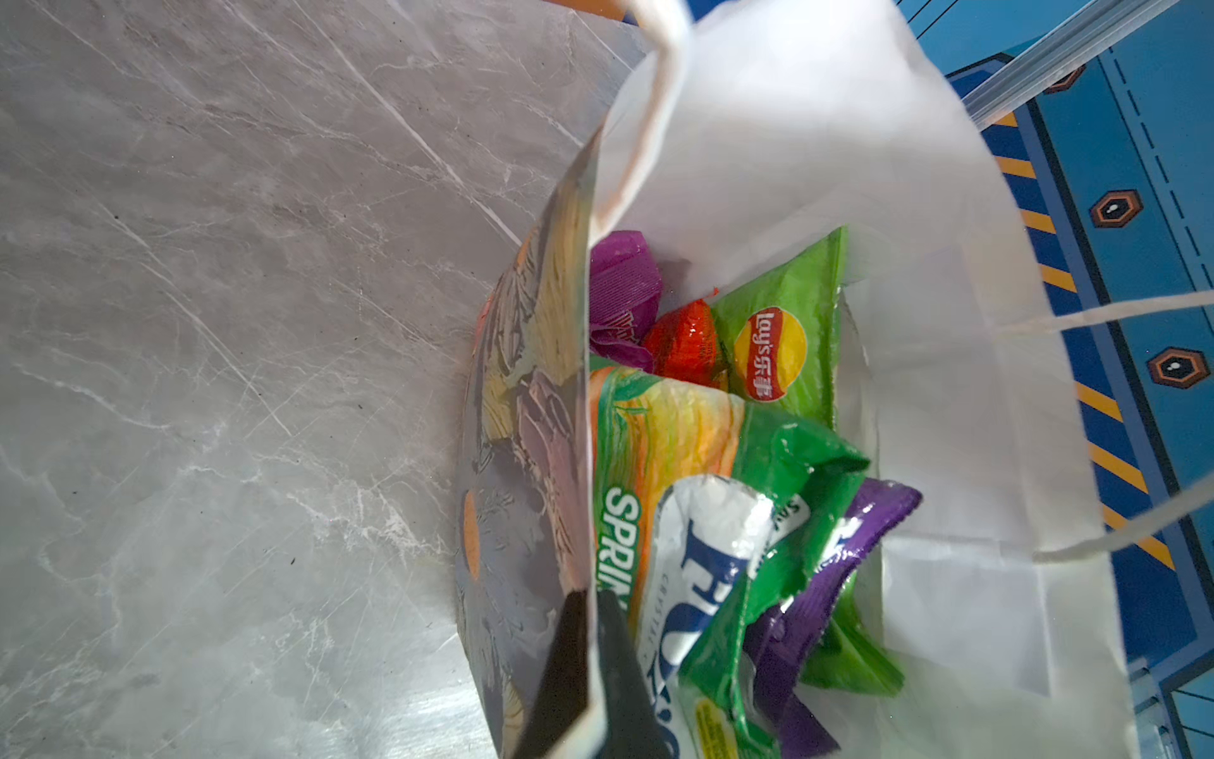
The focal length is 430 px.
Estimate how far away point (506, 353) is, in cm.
14.3
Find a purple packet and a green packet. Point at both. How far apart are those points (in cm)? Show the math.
Purple packet: pixel (786, 634), depth: about 14.4 cm
Green packet: pixel (778, 317), depth: about 18.7 cm
Offset across the image: about 10.7 cm
Depth offset = 18.7 - 14.4 = 4.3 cm
Distance = sqrt(offset across the image^2 + depth offset^2) = sqrt(10.7^2 + 4.3^2) = 11.5 cm
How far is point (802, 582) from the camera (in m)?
0.130
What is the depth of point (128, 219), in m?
0.286
